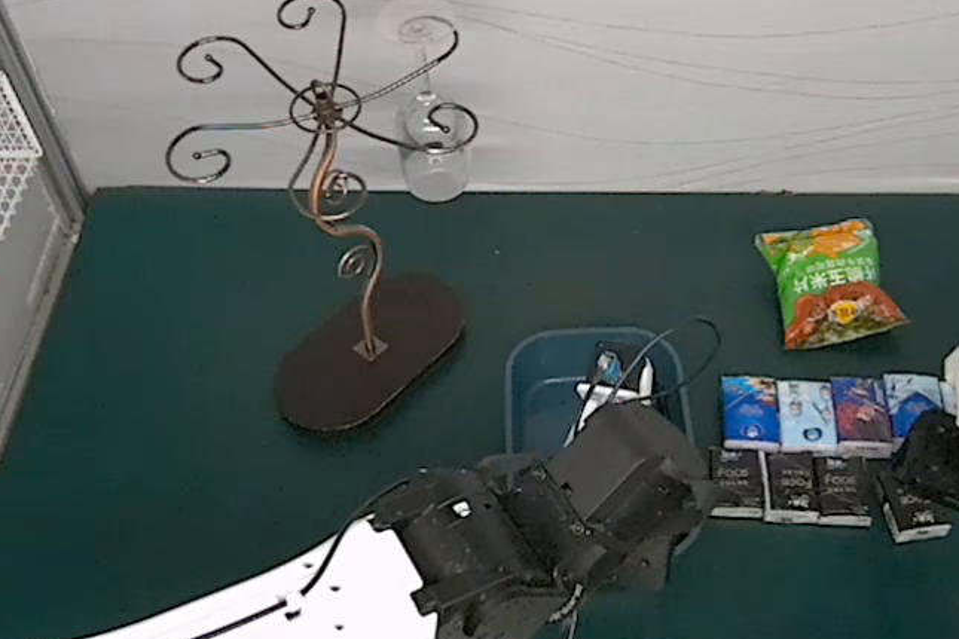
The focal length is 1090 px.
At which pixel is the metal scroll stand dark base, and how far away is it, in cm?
(327, 104), 86.2 cm
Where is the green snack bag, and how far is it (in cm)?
(830, 284), 109.9 cm
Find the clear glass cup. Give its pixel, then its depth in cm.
(433, 168), 101.4 cm
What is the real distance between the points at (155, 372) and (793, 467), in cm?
62.2
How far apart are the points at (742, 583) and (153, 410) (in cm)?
57.8
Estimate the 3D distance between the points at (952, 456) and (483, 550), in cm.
46.9
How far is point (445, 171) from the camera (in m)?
1.007
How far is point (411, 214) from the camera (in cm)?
101.1
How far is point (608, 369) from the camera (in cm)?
65.4
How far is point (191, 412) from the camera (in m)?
1.051
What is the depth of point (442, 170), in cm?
101.1
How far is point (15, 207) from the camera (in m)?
0.787
